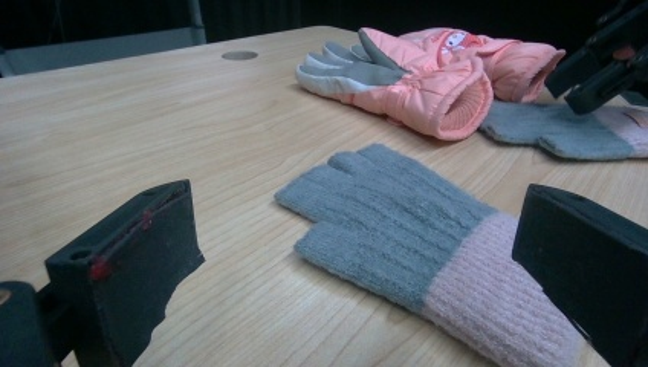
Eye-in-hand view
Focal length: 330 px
Depth estimate for the point at (205, 100), please. Tell me briefly.
The camera is 33 cm from the point at (205, 100).
depth check: the point at (174, 149) vs the point at (135, 40), which is farther
Tell me briefly.
the point at (135, 40)
How far is the point at (147, 46) from me, looking through this camera? Tell me briefly.
The camera is 150 cm from the point at (147, 46).
Can you tell if the point at (165, 23) is closer to the camera than the point at (55, 246)? Write 1 for yes and 0 for no.
0
Determine the distance from the point at (81, 16) to the point at (135, 40). Tell me briefly.
They're about 21 cm apart.
Determine whether the point at (81, 16) is located at a distance greater than 310 cm from the camera. Write 1 for yes and 0 for no.
0
